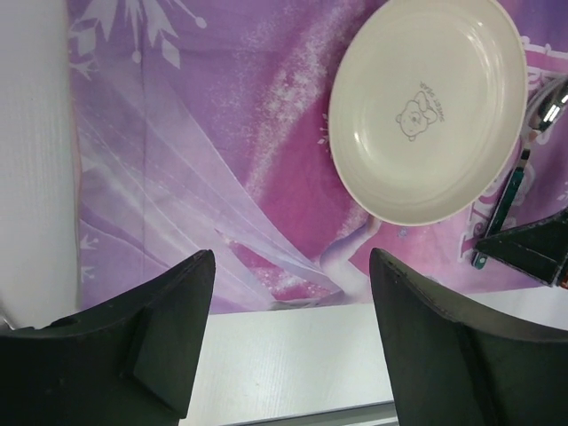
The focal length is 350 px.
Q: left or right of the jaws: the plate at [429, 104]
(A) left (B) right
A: B
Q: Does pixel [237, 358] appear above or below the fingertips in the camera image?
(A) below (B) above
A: A
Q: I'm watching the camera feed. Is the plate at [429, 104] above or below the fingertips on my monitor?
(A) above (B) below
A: A
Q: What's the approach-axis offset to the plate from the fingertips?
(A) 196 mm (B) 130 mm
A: A
